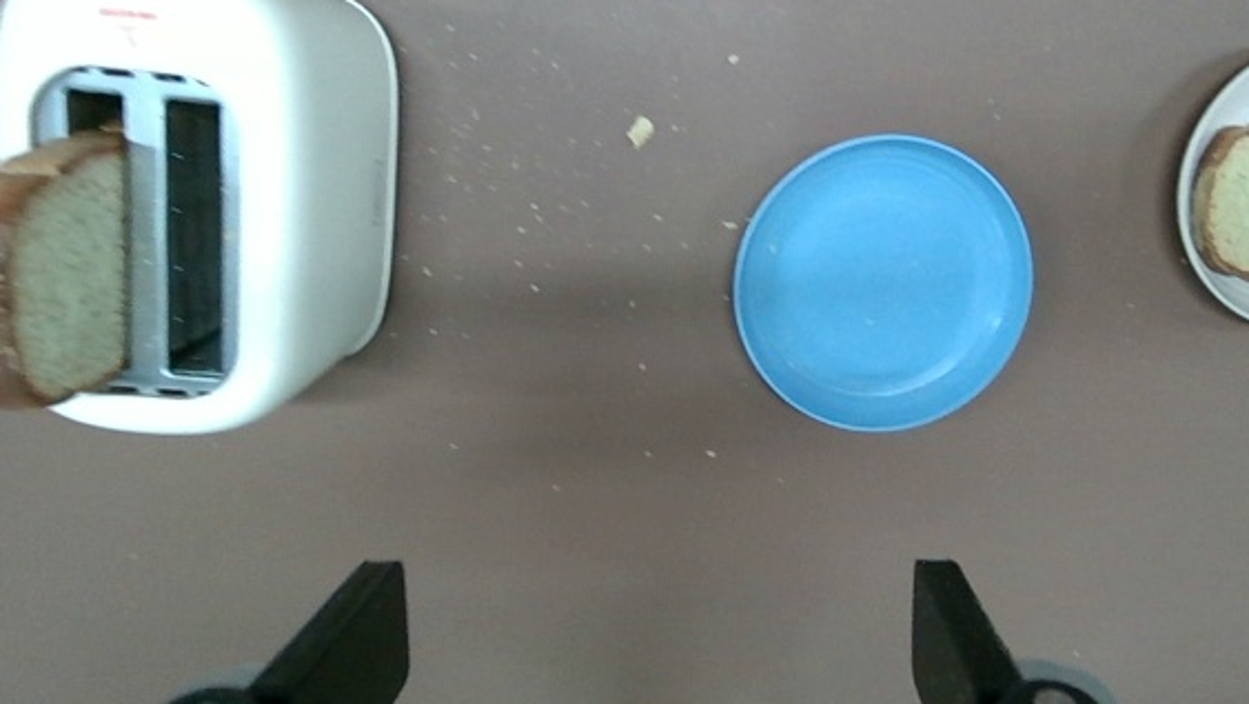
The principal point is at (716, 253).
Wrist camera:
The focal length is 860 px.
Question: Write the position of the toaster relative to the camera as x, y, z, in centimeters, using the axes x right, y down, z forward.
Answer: (-19.7, -2.9, 39.3)

